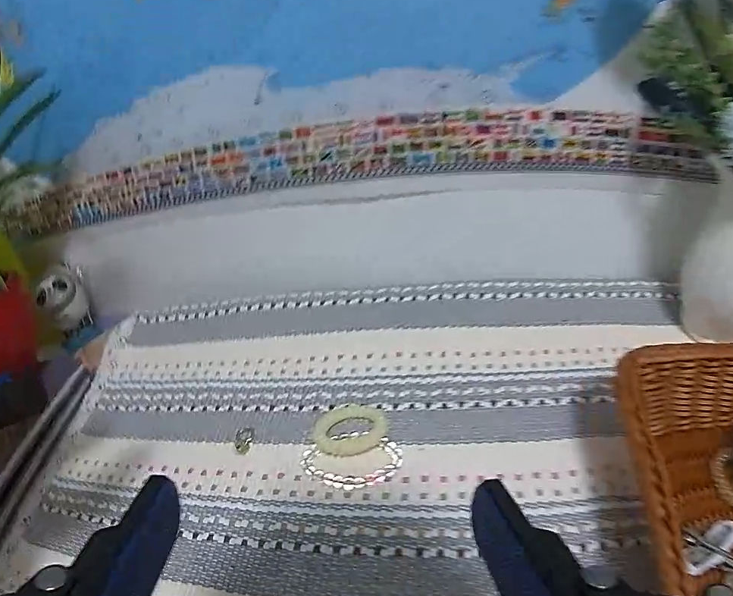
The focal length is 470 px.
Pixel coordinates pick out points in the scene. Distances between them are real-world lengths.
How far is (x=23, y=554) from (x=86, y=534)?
0.233 feet

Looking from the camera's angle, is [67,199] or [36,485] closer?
[36,485]

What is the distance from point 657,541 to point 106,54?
0.570 m

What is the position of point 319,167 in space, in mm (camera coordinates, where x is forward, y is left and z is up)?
(421, 42, 121)

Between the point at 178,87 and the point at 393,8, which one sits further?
the point at 178,87

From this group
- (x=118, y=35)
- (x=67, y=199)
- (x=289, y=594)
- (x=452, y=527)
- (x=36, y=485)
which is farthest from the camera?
(x=67, y=199)

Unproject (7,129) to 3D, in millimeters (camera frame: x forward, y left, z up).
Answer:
(416, 424, 225)

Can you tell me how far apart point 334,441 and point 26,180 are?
49.1 cm

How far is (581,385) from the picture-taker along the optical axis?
1.119 ft

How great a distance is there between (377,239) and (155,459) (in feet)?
0.947

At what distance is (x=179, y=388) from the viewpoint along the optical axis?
0.407m

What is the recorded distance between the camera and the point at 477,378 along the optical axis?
0.367 m

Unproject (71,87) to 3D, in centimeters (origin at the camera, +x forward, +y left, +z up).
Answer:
(38.8, 30.3, 23.7)

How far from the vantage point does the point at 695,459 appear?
0.807 feet

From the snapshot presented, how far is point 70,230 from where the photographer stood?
49.5cm

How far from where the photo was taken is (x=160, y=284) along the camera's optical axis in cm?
52.1

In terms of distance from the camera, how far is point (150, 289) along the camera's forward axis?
0.527 meters

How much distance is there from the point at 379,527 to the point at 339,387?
0.450ft

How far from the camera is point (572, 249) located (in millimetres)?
429

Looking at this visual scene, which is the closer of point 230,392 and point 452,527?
point 452,527

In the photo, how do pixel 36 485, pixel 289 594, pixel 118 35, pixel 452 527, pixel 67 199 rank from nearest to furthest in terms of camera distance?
pixel 289 594
pixel 452 527
pixel 36 485
pixel 118 35
pixel 67 199

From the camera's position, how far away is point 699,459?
0.245m

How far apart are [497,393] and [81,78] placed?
502mm
